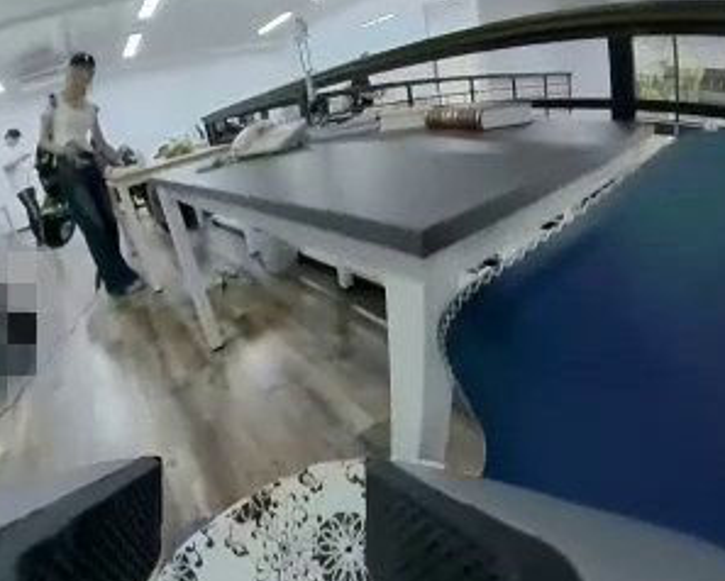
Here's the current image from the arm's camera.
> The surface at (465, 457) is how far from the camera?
Approximately 98 cm.
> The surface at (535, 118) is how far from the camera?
Approximately 84 cm.
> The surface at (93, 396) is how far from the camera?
Approximately 119 cm.
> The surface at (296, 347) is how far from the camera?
Approximately 143 cm.
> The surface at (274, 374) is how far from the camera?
Approximately 129 cm.
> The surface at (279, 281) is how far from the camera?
Approximately 197 cm.
